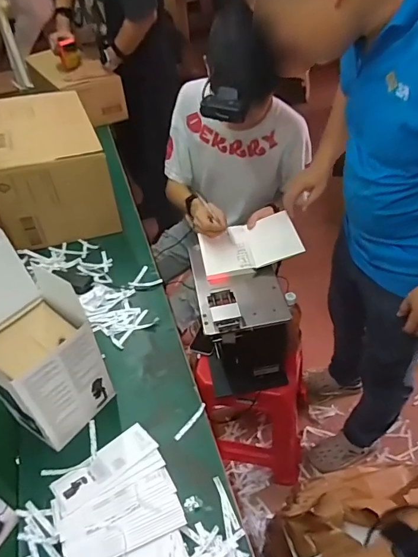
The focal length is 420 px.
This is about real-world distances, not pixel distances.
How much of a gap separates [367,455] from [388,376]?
18.96 inches

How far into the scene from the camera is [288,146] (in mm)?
1275

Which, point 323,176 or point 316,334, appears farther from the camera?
point 316,334

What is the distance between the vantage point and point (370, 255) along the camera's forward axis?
3.303 feet

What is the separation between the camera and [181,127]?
1301 mm

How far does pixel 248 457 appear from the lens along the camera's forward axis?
55.15 inches

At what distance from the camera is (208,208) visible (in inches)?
45.38

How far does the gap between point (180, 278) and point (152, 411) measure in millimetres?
726

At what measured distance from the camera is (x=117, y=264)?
3.891ft

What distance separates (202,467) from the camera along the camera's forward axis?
28.47 inches

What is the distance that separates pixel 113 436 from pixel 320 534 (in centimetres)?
48.2

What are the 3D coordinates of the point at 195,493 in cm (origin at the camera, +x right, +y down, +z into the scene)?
(-2.4, 37.4, 69.1)

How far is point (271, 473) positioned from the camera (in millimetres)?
1394

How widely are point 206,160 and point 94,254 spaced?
1.463 feet

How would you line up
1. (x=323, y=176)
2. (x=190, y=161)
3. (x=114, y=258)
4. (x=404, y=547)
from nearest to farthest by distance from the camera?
(x=404, y=547) < (x=323, y=176) < (x=114, y=258) < (x=190, y=161)

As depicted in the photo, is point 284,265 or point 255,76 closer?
point 255,76

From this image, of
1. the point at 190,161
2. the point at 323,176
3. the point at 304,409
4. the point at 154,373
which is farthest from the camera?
the point at 304,409

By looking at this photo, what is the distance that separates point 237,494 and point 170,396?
778 millimetres

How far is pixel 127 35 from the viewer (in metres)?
1.714

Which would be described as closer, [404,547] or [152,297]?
[404,547]

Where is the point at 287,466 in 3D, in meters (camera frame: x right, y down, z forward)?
(0.270, 0.651, 1.366)

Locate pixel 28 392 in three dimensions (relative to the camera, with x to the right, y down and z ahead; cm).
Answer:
(-27.6, 17.6, 64.4)

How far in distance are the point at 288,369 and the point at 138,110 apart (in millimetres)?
1771
